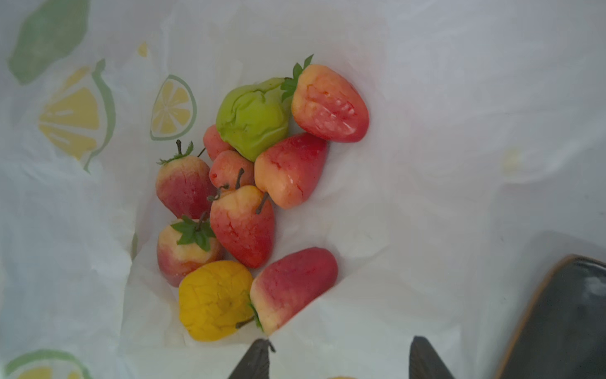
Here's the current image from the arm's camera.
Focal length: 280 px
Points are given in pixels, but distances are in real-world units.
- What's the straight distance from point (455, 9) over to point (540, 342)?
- approx. 24.8 cm
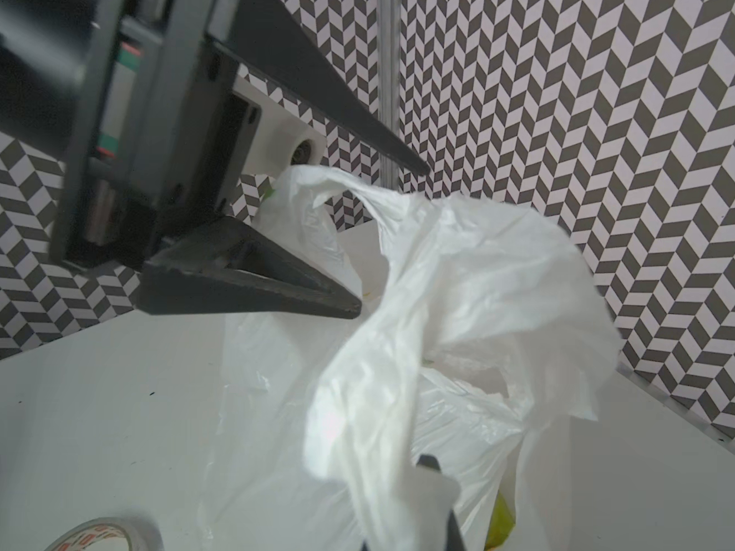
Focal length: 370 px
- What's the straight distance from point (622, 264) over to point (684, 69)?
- approx. 20.7 cm
